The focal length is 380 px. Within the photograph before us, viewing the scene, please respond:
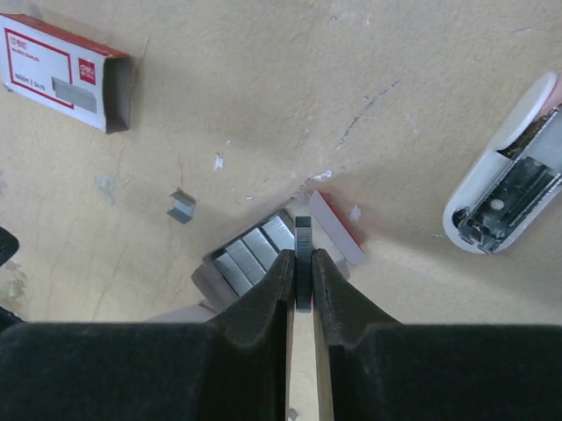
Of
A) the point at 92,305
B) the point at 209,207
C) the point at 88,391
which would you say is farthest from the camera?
the point at 92,305

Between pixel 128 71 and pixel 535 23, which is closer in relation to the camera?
pixel 535 23

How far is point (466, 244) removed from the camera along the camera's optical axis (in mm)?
140

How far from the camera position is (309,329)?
20.5 centimetres

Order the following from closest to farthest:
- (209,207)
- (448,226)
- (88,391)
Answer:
(88,391) → (448,226) → (209,207)

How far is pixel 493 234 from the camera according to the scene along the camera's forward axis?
130mm

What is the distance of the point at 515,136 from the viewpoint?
0.350 ft

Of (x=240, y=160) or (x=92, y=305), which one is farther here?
(x=92, y=305)

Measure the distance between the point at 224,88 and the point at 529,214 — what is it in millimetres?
131

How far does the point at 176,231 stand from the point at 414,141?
5.50 inches

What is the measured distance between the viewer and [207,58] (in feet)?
0.557

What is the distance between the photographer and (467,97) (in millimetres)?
130

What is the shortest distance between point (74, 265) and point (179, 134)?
0.494 feet

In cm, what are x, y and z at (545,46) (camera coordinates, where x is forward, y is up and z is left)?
(11.4, 5.2, -8.4)

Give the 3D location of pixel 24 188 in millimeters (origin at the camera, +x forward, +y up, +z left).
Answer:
(269, 15, 173)

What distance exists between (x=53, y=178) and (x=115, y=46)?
10.7cm

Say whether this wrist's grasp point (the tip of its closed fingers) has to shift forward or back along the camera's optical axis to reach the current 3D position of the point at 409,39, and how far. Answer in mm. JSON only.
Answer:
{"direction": "back", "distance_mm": 18}

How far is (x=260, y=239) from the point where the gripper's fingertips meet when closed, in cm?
4.3

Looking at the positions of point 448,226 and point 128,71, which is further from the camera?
point 128,71

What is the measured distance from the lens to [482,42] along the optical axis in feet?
0.400

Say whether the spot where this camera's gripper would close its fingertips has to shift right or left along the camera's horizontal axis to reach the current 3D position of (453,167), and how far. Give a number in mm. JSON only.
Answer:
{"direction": "right", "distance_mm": 57}

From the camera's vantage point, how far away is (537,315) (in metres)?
0.147

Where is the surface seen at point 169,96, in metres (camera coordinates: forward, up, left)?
(0.187, 0.054, 0.053)

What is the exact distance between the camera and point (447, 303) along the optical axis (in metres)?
0.163

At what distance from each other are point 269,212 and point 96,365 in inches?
6.08

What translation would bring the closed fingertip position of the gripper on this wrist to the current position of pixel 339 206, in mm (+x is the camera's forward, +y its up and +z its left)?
(19, 19, -17)

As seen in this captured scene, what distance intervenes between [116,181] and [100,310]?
4.53 inches
